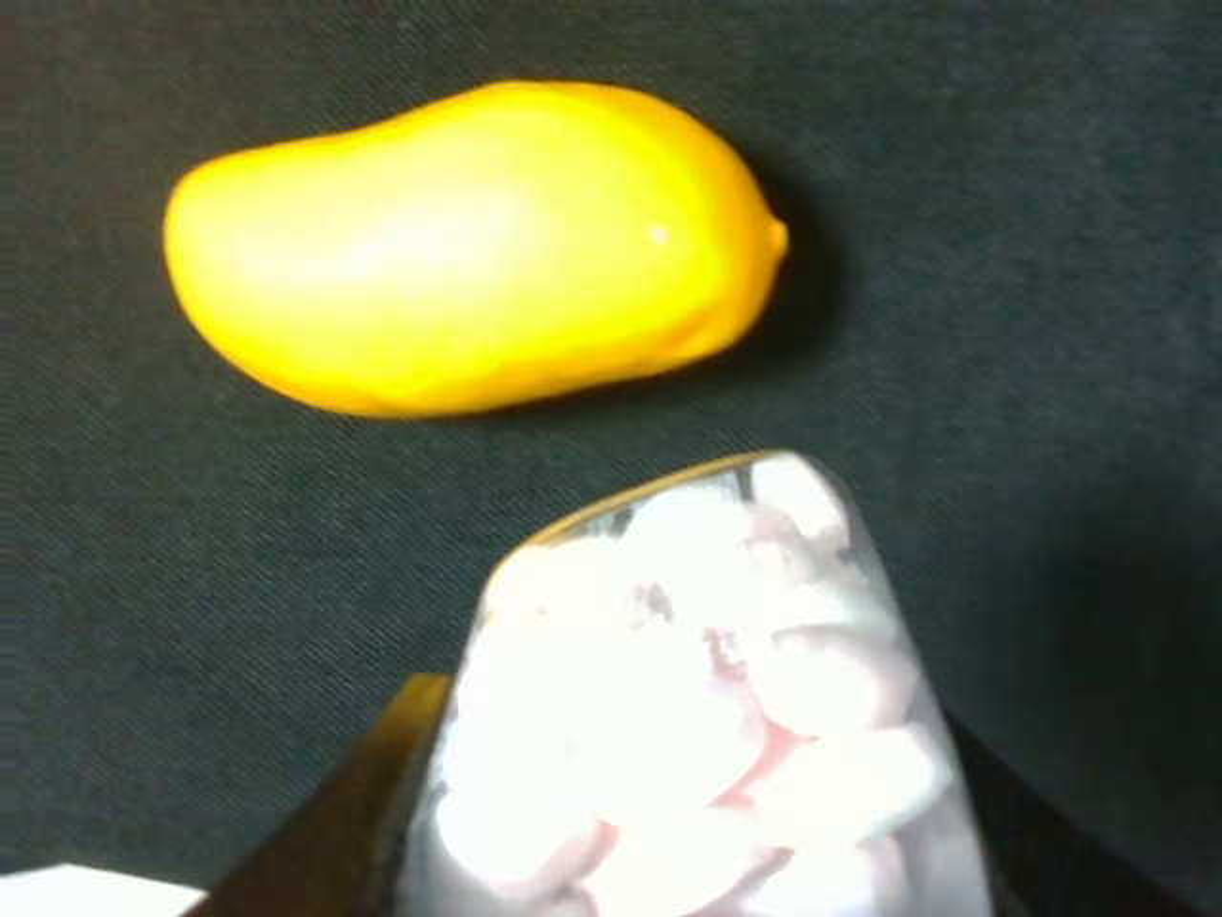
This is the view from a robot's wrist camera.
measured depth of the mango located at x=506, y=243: 21.8 cm
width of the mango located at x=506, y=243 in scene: 6.2 cm
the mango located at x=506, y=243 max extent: 11.9 cm
